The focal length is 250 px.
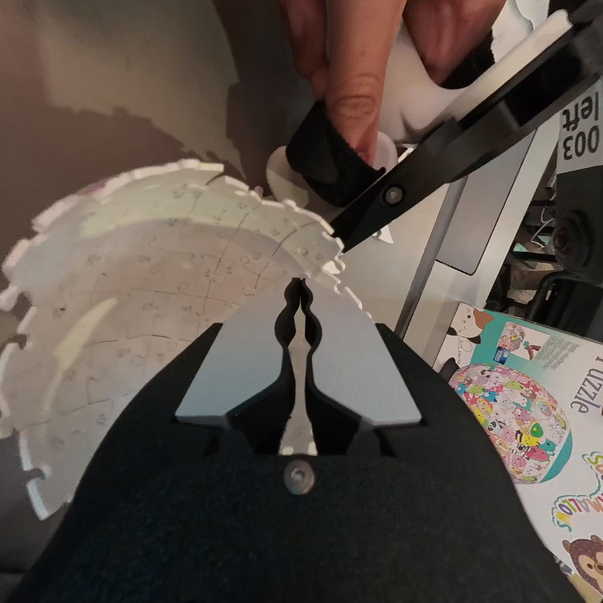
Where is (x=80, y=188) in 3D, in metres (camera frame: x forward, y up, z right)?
(0.115, 0.051, -0.100)

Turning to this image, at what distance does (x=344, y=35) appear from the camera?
0.08m

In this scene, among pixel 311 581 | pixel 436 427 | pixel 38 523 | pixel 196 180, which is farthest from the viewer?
pixel 38 523

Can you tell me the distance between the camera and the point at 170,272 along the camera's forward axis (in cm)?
12.8

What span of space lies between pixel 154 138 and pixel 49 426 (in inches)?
5.05

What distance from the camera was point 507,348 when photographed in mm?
279

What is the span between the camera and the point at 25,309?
0.12m

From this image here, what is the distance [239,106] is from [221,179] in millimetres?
71

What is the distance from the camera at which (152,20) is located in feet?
0.36

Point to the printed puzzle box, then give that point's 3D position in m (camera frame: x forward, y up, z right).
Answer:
(522, 391), at (0.263, -0.094, 0.230)

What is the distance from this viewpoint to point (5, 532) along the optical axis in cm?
14.2

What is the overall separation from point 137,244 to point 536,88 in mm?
149

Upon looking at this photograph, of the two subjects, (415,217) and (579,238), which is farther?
(415,217)

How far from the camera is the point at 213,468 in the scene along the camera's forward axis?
1.97 inches

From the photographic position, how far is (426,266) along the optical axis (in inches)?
10.44

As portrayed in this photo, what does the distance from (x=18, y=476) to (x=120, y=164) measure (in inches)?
6.85

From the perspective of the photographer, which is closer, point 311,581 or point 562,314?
point 311,581

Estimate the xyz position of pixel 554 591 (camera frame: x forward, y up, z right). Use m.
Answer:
(0.040, -0.046, 0.040)
